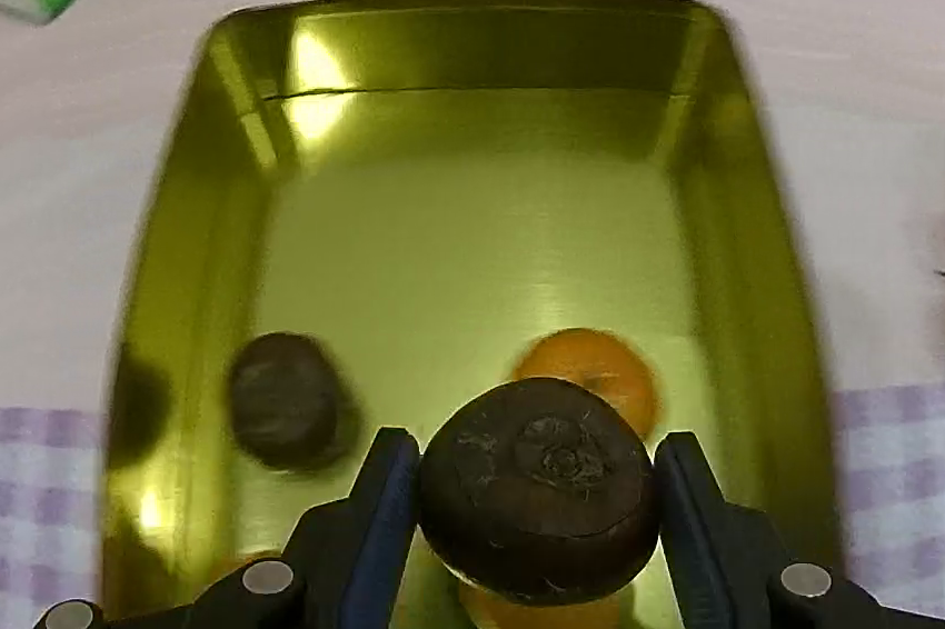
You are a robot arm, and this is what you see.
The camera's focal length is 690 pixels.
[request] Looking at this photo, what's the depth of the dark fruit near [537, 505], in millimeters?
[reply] About 93 millimeters.
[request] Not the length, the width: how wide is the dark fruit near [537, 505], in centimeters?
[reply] roughly 4 centimeters
